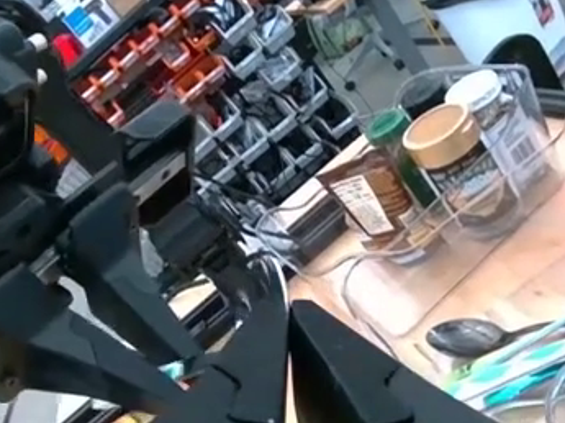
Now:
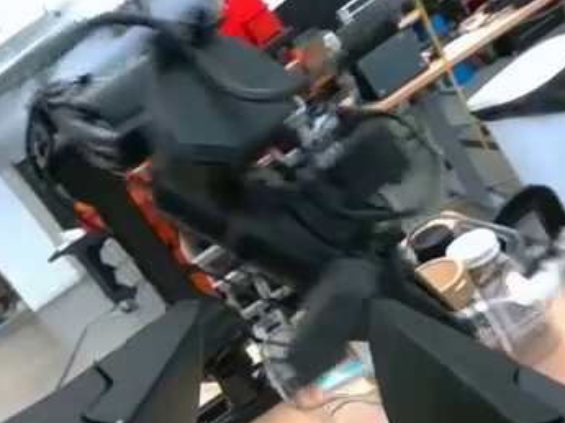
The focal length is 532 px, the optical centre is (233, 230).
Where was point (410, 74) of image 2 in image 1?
out of view
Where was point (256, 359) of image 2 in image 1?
[248, 251]
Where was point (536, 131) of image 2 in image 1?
[487, 15]
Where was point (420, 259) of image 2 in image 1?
[413, 115]
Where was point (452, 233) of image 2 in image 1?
[444, 85]
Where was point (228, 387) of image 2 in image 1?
[223, 282]
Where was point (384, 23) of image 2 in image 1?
out of view
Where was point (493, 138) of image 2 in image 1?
[445, 31]
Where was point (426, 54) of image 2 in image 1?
out of view
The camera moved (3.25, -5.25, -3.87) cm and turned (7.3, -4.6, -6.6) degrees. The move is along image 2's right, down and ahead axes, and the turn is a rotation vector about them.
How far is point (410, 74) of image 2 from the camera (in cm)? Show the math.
Same point in image 1: out of view, so can't triangulate
Estimated depth ≈ 218.0 cm
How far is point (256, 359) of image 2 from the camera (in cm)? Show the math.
Same point in image 1: (248, 251)
Lens distortion: small
Corrected for the turn = (248, 251) rotated by (-7.3, 4.6, 6.6) degrees = (285, 324)
Disparity in y = 324 - 359 = -35 px
Pixels from centre = 324 - 230 = 94 px
Depth = (focal length · move down - pixels from centre · move ahead) / disparity = (532 · (-5.25) - 94 · (-3.87)) / (-35) = (-2793 - (-363.78)) / (-35) = -2429.22 / (-35) = 69.4 cm
